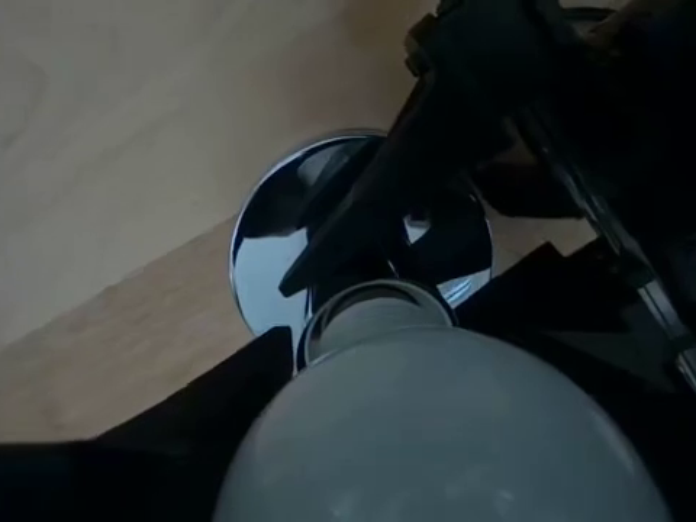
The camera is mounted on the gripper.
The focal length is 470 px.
From the camera, how far is the spot at pixel column 160, row 168 in mm? Number only.
=> 166
From the camera, how far is the spot at pixel column 197, row 177 in mm? Number only.
=> 167
From the camera, how far is the spot at pixel column 522, row 47 in mm? Number only.
=> 80
From the camera, how far is the spot at pixel column 232, row 116 in mm? Number only.
=> 161
From the camera, how far is the spot at pixel column 382, row 51 in mm? Number only.
=> 156
